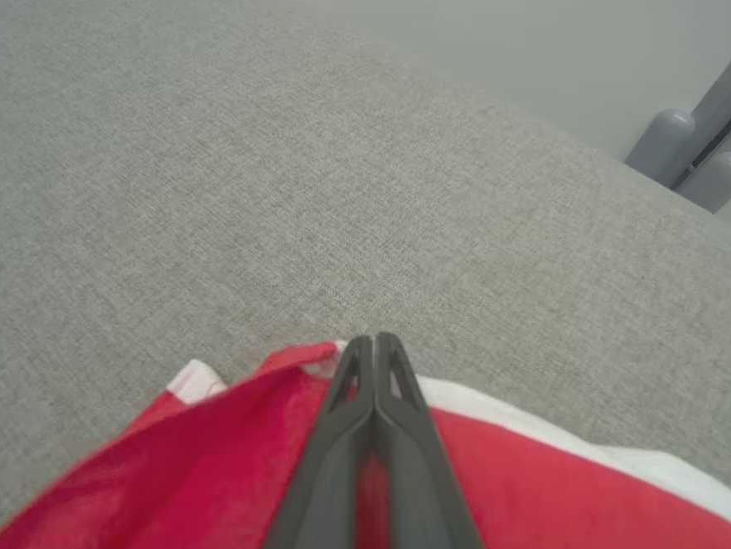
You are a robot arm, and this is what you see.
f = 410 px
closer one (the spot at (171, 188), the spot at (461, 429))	The spot at (461, 429).
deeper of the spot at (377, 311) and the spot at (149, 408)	The spot at (377, 311).
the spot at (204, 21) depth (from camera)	23.7 cm.
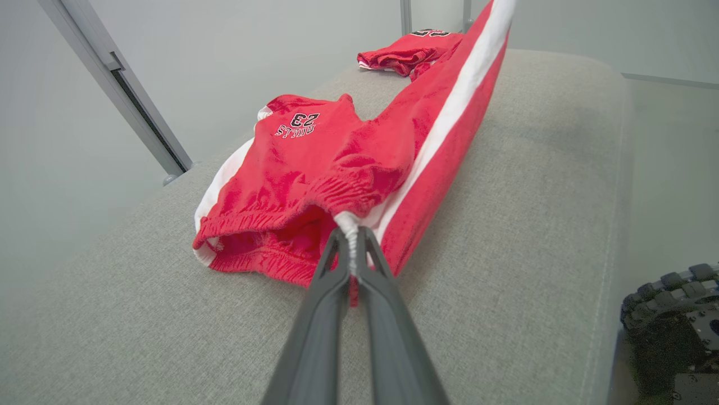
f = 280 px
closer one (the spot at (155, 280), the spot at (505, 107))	The spot at (155, 280).
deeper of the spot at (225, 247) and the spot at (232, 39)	The spot at (232, 39).
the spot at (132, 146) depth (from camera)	58.3 cm.
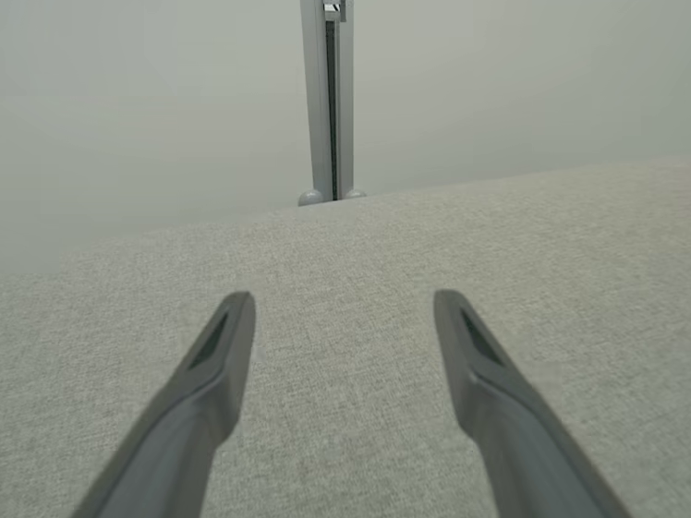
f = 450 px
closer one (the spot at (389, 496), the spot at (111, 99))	The spot at (389, 496).
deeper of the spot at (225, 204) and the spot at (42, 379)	The spot at (225, 204).
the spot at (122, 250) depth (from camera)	31.4 cm.
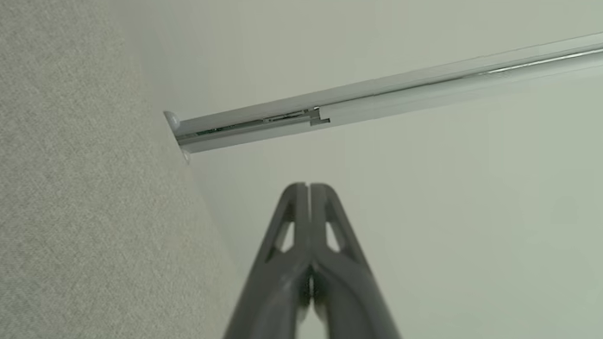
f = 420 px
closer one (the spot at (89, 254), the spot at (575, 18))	The spot at (89, 254).
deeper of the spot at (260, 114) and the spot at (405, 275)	The spot at (405, 275).
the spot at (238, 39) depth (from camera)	68.3 cm.
